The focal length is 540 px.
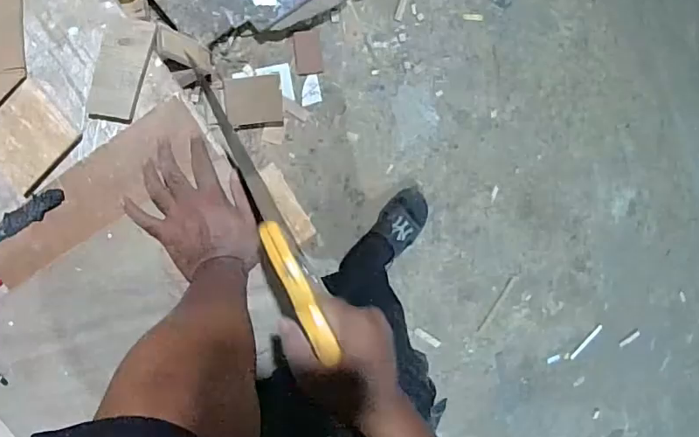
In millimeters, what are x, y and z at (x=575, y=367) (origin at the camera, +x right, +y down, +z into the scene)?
(789, 495, 1679)

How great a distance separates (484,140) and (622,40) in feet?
1.97

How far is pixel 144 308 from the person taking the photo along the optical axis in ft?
1.90

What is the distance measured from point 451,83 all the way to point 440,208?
1.077 ft

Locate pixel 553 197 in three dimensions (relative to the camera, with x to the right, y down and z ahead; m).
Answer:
(0.602, -0.061, 1.500)

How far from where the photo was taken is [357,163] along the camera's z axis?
135.5 centimetres

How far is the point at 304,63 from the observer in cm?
127.0

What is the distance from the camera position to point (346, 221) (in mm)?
1387

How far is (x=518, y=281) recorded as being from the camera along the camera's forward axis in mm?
1534

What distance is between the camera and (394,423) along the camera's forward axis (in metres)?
0.43

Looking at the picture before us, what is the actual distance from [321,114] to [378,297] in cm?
49.1

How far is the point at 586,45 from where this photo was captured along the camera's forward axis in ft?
4.68

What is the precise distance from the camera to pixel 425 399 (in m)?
0.77

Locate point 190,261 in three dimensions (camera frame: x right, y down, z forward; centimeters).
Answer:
(-16.7, 4.5, 54.9)

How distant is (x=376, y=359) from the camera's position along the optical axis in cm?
43.7
